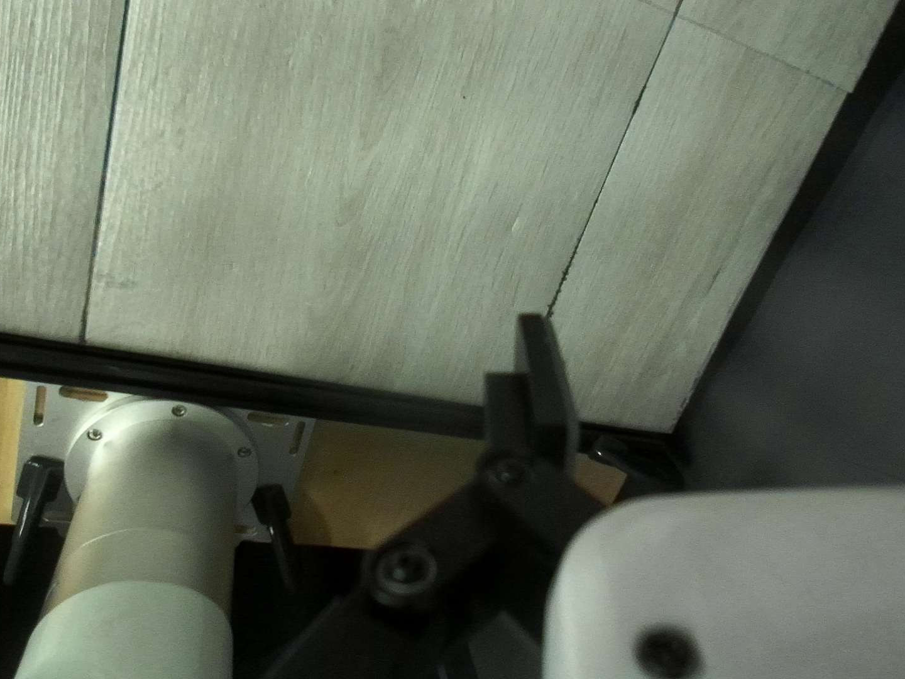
real length of the wooden board located at column 702, row 182 - 29 centimetres
